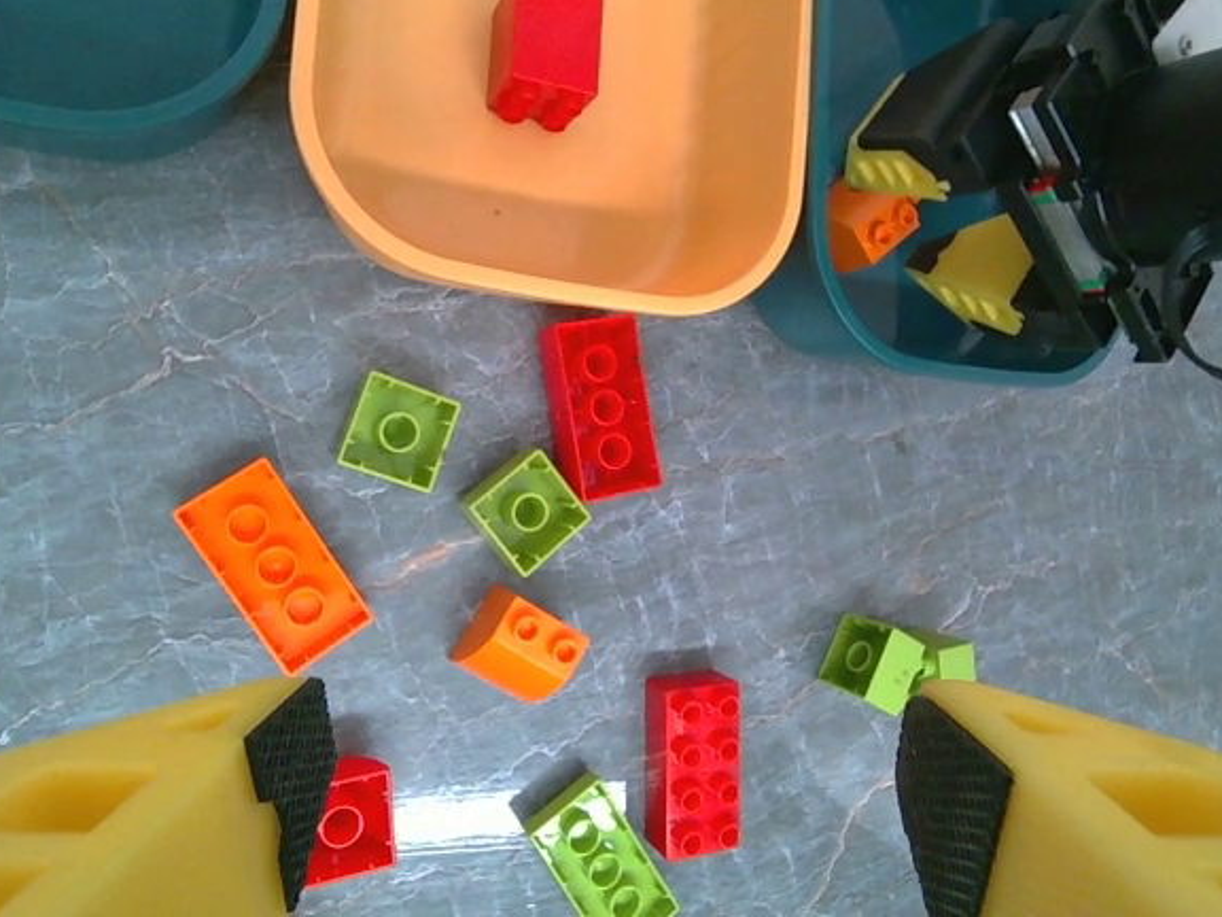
Question: Going by the photo, to move the olive green lego at (399, 427) to where the light orange tray at (660, 206) is, would you go right or left?
Answer: right

Question: In camera-relative terms, what left/right, up/down and forward/back movement carries the red block at (546, 15) to the position of the light orange tray at (660, 206)? Measure in inches. Positive means right and down and forward.
Answer: (1.7, 2.1, 2.0)

Question: Judging by the image, which way, down or up, should the light orange tray at (660, 206) go to reach the olive green lego at (399, 427)?
Answer: down

Question: In terms of width, is the olive green lego at (399, 427) larger than 0.7 inches? True or false?
Answer: true

